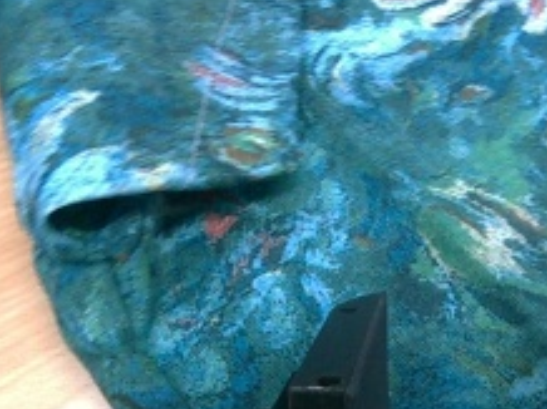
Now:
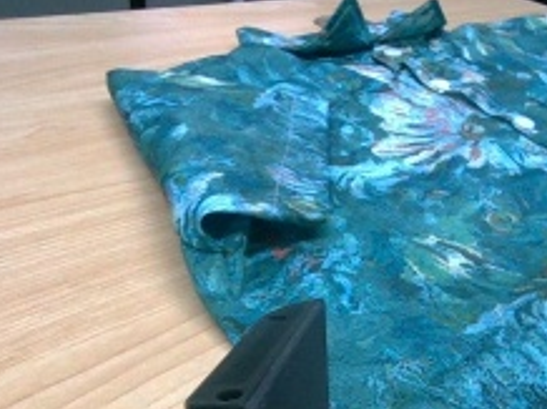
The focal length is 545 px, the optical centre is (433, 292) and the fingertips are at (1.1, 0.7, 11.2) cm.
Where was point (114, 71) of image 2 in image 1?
out of view
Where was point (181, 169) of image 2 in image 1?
[26, 80]
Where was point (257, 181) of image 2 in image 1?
[165, 102]
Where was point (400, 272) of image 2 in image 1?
[410, 260]
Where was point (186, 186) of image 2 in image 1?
[30, 127]
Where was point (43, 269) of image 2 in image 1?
out of view
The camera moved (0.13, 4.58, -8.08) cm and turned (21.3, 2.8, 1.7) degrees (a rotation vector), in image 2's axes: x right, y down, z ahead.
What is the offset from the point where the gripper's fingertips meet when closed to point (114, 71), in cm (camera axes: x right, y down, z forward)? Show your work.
In image 1: out of view, so can't triangulate
Depth by eye ≈ 27.0 cm
Right of the camera ≈ -16.0 cm
Down from the camera ≈ -11.1 cm
From the fingertips = (right, down, depth) - fingertips = (-16.0, -11.1, 27.0) - (1.1, 0.7, 11.2) = (-17.1, -11.8, 15.8) cm
Between the fingers? no
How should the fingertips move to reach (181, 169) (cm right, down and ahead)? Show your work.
In image 1: (26, 80)
Lens distortion: small
Corrected for the turn = (26, 80) rotated by (-21.3, -2.8, -1.7) degrees = (9, 301)
Parallax in x = 9 - 181 = -172 px
Pixels from centre = 9 - 433 = -424 px
Depth = (focal length · move right - pixels from centre · move ahead) / parallax = (545 · 0.13 - (-424) · (-8.08)) / (-172) = (70.85 - 3425.92) / (-172) = -3355.07 / (-172) = 19.5 cm
Right of the camera = (x - centre x) · depth / focal length = (181 - 433) · 19.5 / 545 = -9.0 cm
Down from the camera = (y - centre y) · depth / focal length = (169 - 292) · 19.5 / 545 = -4.4 cm
From the fingertips = (right, down, depth) - fingertips = (-9.0, -4.4, 19.5) - (1.1, 0.7, 11.2) = (-10.1, -5.1, 8.3) cm
Between the fingers? no
